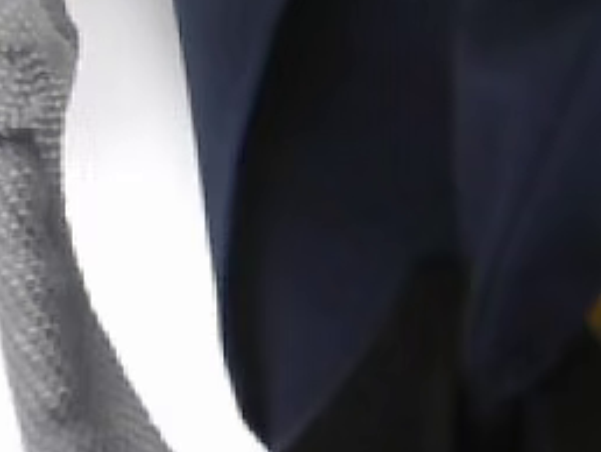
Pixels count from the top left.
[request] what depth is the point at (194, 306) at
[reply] 29.1 cm.
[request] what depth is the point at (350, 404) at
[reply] 8.8 cm.
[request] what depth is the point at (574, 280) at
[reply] 10.2 cm.
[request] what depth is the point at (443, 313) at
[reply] 10.3 cm.
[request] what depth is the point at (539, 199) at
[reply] 9.9 cm.
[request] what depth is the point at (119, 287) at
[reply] 28.9 cm.
